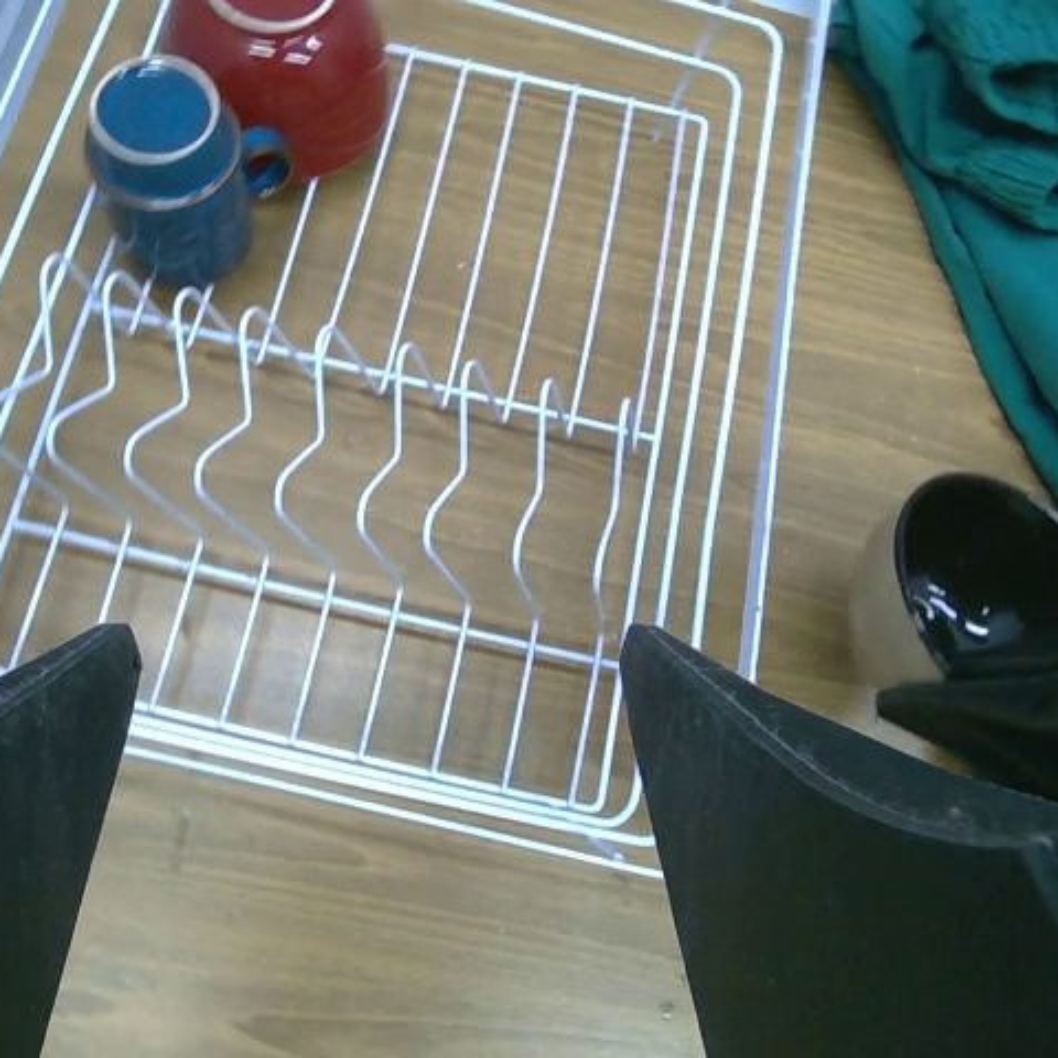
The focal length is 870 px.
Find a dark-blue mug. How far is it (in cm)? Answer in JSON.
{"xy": [173, 166], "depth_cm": 33.7}
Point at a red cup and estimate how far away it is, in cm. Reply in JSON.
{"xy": [281, 78], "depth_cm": 38.4}
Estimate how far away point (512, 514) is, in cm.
41.7
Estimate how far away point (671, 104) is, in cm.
48.8
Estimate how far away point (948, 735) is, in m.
0.305
